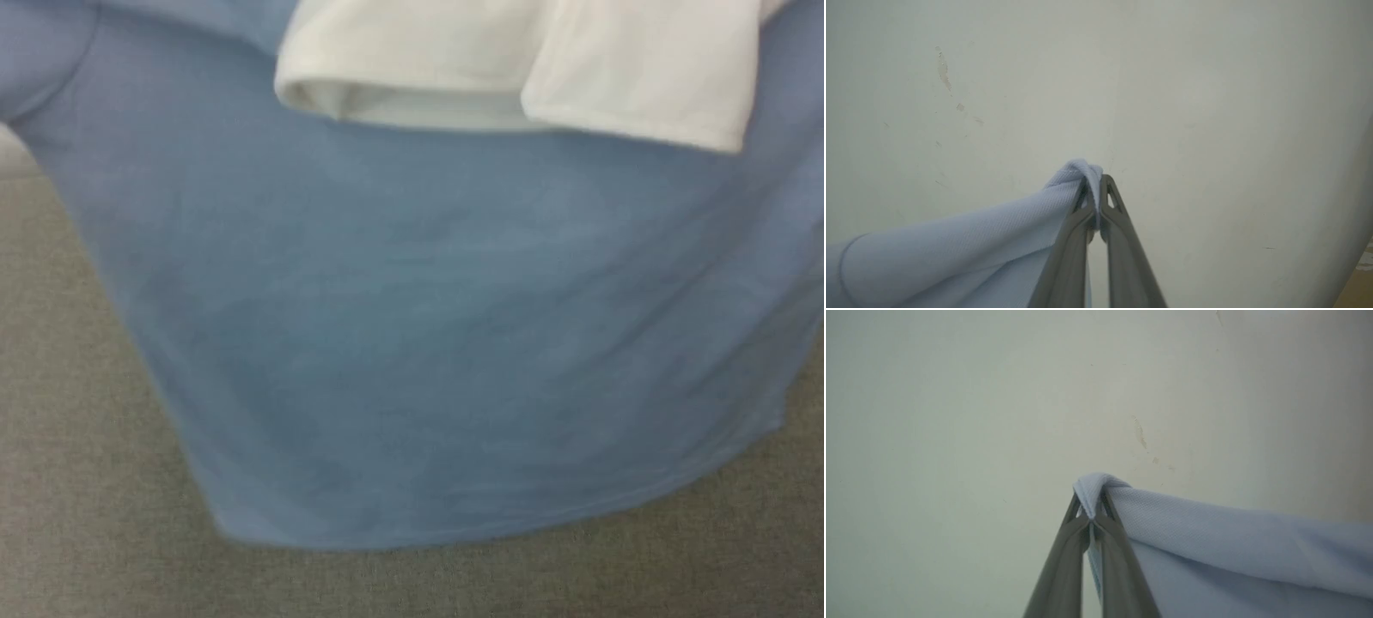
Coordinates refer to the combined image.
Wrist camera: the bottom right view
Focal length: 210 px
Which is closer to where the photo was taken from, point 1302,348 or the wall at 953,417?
wall at 953,417
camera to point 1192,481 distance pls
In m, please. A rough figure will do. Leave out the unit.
0.52
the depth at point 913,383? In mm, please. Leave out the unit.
461
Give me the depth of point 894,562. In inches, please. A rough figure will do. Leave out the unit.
17
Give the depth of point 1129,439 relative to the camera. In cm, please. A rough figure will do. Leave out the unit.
51
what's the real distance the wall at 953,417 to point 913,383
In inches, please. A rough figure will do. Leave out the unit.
5
